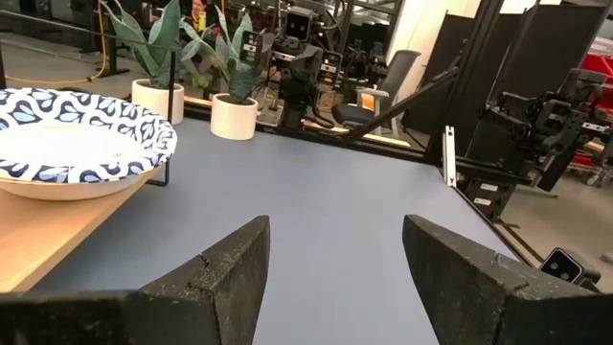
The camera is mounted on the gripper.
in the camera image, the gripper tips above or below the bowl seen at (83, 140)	below
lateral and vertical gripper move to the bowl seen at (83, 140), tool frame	left by 266mm, then down by 25mm
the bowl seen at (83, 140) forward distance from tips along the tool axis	242mm
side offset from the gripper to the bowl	left by 266mm
